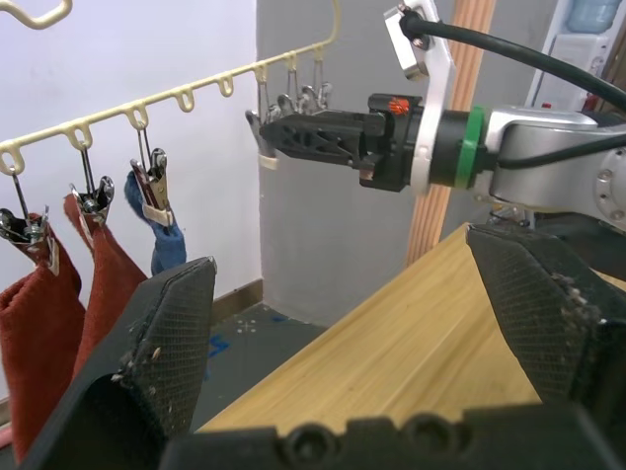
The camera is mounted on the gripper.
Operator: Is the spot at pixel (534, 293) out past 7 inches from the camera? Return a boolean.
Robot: False
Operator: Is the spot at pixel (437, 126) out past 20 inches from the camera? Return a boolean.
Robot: False
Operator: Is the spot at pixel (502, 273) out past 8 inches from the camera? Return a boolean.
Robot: False
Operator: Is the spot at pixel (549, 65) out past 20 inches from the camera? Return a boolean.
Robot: False
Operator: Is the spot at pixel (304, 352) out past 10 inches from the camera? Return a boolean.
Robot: True
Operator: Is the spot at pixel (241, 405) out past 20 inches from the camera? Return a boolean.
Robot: False
